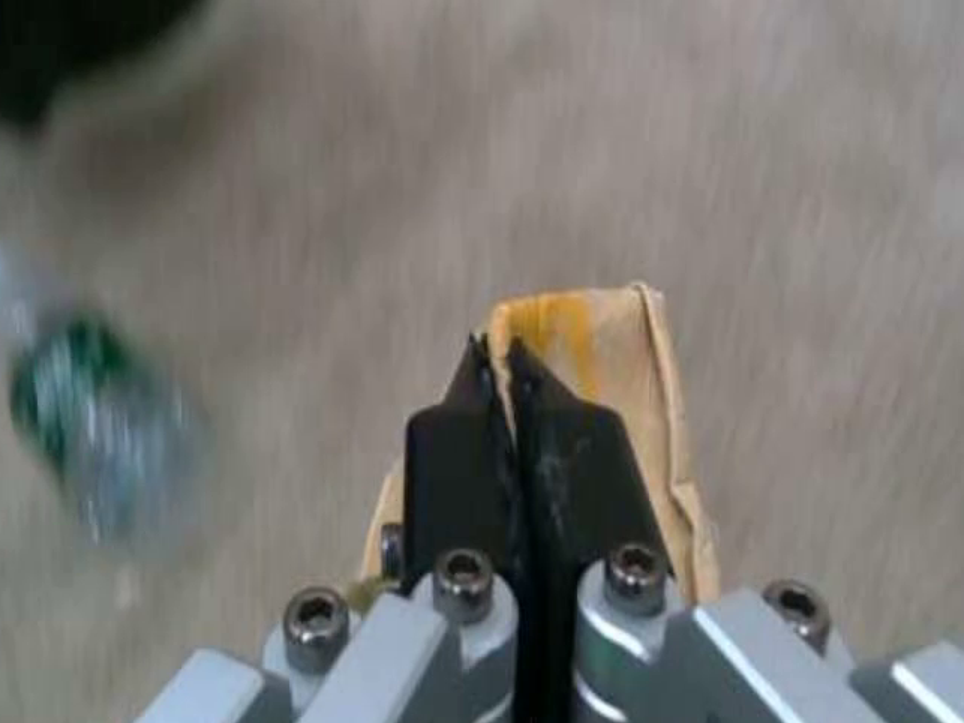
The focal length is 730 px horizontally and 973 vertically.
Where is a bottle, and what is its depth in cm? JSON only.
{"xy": [111, 428], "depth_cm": 30.0}
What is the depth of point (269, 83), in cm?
50.1
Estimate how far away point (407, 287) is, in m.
0.400
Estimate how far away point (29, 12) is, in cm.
34.4
